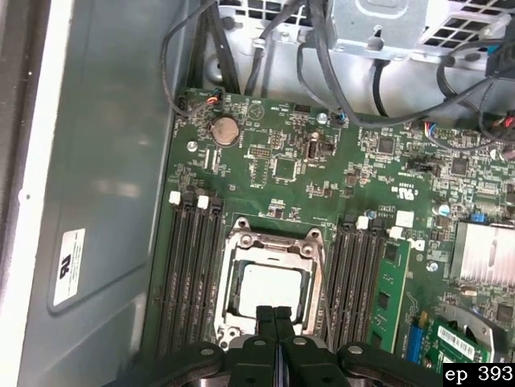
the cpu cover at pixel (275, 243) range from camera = 23.6 cm
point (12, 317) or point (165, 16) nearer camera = Point (12, 317)
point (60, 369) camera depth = 14.0 cm
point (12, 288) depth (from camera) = 9.4 cm
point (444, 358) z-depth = 20.4 cm
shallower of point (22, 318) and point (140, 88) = Point (22, 318)
